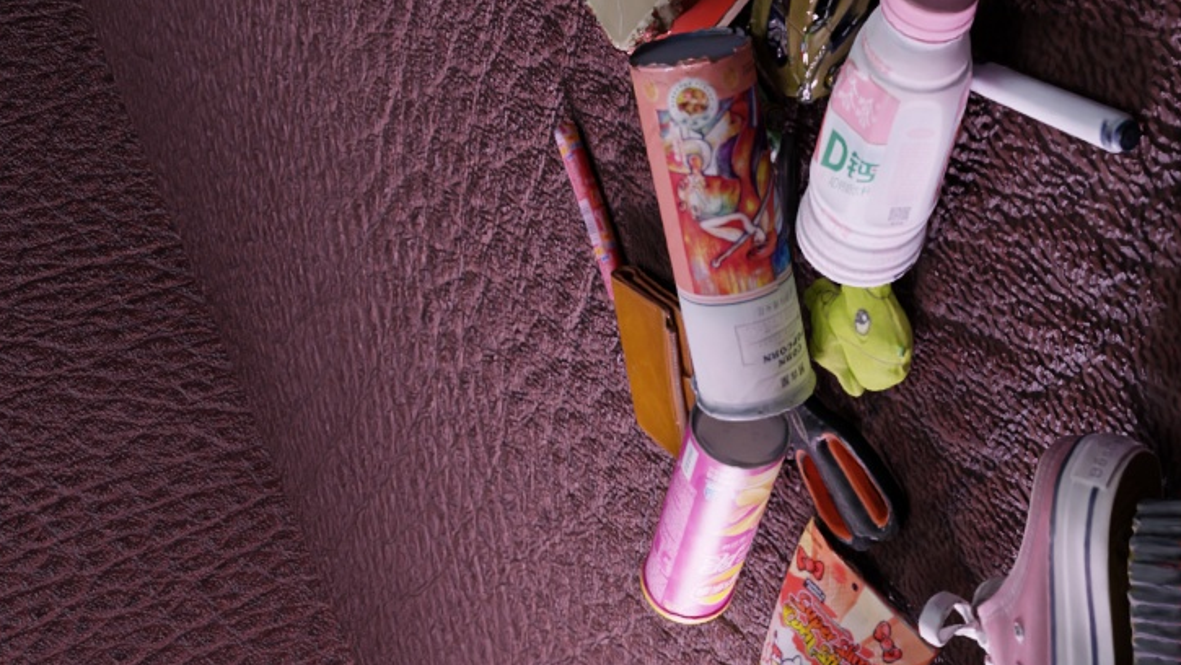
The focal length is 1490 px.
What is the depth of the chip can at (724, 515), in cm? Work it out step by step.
Edges: (746, 420), (682, 623)
Actual span across the view ≈ 14.9 cm
Span in pixels = √((746 - 682)² + (623 - 420)²) = 213 px
Depth = focal length · actual span / span in pixels = 1490 · 14.9 / 213 = 104.2 cm
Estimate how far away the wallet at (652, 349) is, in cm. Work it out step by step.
Edges: (637, 269), (670, 455)
Actual span across the view ≈ 13.8 cm
Span in pixels = √((670 - 637)² + (455 - 269)²) = 189 px
Depth = focal length · actual span / span in pixels = 1490 · 13.8 / 189 = 108.8 cm
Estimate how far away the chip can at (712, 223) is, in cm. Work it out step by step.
Edges: (689, 31), (764, 417)
Actual span across the view ≈ 22.2 cm
Span in pixels = √((764 - 689)² + (417 - 31)²) = 393 px
Depth = focal length · actual span / span in pixels = 1490 · 22.2 / 393 = 84.2 cm
